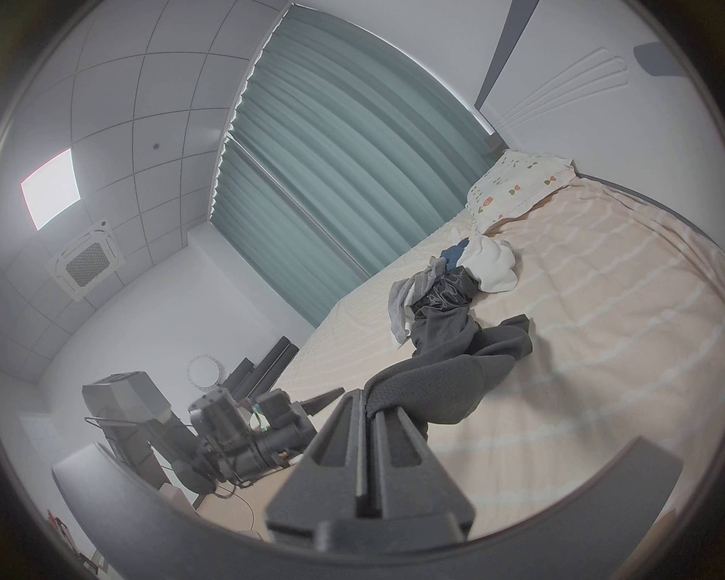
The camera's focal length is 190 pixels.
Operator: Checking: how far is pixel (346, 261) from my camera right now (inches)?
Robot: 87.1 in
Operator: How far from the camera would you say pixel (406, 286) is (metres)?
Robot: 0.575 m
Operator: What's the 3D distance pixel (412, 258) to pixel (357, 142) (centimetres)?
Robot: 112.8 cm
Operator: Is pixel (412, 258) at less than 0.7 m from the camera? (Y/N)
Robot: N
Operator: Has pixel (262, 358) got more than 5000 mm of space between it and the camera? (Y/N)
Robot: N
